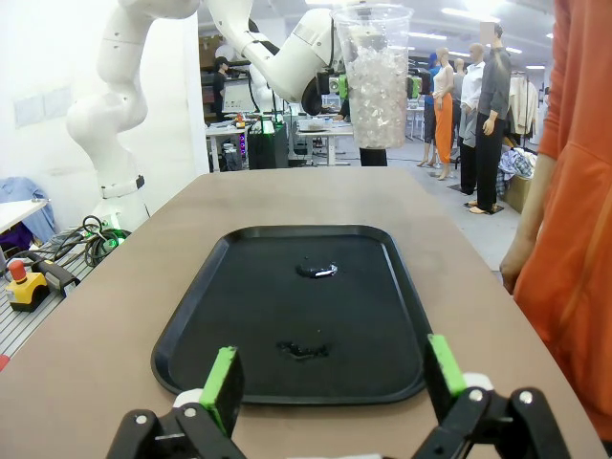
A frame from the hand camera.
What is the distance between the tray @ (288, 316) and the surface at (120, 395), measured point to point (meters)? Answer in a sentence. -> I'd say 0.180 meters.
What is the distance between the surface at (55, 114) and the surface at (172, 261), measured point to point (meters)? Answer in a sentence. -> I'd say 2.057 meters.
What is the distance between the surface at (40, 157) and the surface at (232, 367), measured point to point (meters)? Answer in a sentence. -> I'd say 2.524 meters.
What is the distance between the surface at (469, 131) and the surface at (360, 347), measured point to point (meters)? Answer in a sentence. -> I'd say 3.393 meters.
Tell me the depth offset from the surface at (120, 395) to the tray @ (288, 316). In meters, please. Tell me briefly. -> Just about 0.091 meters.
